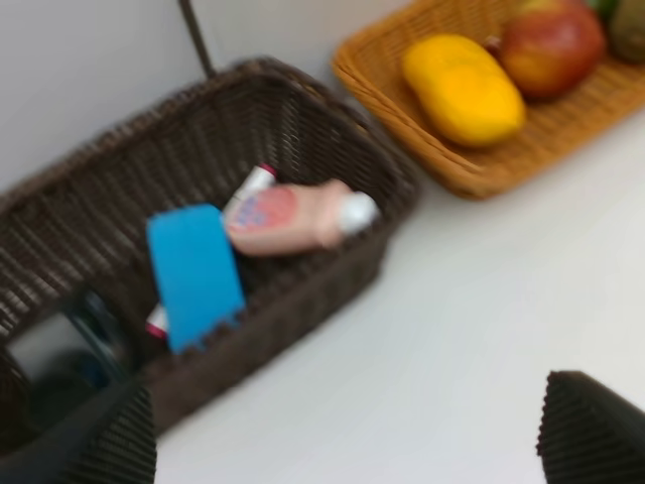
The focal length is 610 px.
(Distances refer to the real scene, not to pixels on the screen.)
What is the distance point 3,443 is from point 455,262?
305 mm

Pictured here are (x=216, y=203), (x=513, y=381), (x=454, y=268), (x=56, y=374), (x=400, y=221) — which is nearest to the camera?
(x=56, y=374)

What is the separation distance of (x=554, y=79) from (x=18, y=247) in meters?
0.402

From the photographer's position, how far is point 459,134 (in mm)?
452

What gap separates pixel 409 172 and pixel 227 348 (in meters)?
0.145

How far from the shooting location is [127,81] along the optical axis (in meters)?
0.445

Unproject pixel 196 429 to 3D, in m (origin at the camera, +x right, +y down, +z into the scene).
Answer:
(-0.084, 0.117, 0.392)

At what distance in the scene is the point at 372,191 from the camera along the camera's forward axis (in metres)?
0.395

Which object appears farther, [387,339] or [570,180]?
[570,180]

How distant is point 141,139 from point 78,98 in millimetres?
56

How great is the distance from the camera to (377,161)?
38.2 cm

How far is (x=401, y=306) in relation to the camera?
419 millimetres

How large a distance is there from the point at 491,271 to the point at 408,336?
0.245ft

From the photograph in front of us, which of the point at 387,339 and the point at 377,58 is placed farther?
the point at 377,58

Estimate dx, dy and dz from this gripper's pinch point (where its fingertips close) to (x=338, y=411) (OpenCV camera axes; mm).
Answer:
(3, 74, 262)

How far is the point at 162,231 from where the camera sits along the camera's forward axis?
418mm

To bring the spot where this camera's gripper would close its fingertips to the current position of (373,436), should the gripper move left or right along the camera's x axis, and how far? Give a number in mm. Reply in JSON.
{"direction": "right", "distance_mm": 24}

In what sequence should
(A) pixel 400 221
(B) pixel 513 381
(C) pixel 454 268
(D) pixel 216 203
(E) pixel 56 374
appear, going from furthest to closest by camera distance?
1. (D) pixel 216 203
2. (C) pixel 454 268
3. (B) pixel 513 381
4. (A) pixel 400 221
5. (E) pixel 56 374

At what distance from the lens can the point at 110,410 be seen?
4.08 inches

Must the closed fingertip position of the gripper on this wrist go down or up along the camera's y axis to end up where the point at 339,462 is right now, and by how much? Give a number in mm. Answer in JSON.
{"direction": "down", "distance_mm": 100}

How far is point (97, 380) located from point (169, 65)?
9.87 inches

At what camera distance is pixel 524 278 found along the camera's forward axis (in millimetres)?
417

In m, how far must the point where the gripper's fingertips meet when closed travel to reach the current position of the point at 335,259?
0.209

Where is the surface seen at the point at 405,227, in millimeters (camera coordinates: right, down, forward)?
(58, -14, 455)

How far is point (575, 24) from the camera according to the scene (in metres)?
0.449

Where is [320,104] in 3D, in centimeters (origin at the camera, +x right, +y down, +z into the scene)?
(-0.5, -9.6, 41.3)

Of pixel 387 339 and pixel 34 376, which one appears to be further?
pixel 387 339
